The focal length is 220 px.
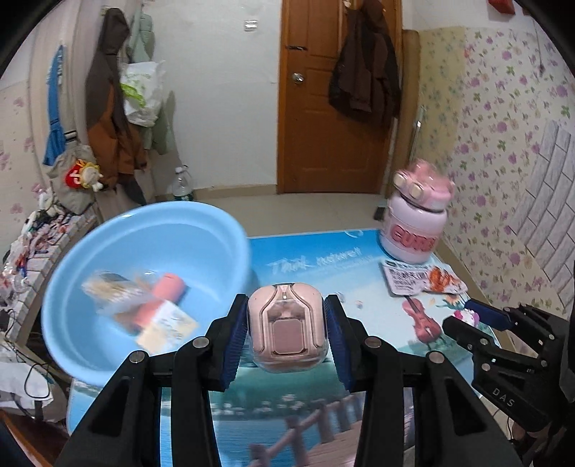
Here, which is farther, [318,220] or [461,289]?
[318,220]

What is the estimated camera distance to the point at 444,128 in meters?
0.982

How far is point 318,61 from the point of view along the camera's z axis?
1.089m

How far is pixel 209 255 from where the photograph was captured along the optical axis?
26.9 centimetres

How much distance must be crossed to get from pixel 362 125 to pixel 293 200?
789 mm

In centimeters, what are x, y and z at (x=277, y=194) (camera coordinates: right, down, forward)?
(-6.9, -37.8, 170.1)

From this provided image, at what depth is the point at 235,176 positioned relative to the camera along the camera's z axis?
5.187 feet

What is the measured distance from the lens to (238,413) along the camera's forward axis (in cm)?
15.6

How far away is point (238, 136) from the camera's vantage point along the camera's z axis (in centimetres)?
139.2

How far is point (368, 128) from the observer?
1420 millimetres

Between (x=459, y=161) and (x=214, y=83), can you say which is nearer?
(x=459, y=161)

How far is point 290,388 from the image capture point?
18.1cm

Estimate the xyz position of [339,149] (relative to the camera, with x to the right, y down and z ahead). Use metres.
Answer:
(0.397, -0.696, 1.519)

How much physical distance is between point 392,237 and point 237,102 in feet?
4.556

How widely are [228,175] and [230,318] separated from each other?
162.1 centimetres

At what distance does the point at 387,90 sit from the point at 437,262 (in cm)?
131.4

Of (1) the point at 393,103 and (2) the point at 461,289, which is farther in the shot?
(1) the point at 393,103

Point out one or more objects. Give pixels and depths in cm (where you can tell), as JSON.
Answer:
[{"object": "pink tube", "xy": [158, 301], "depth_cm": 21.9}, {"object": "light blue basin", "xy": [107, 345]}, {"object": "pink earbud case", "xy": [286, 328], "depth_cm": 10.4}]
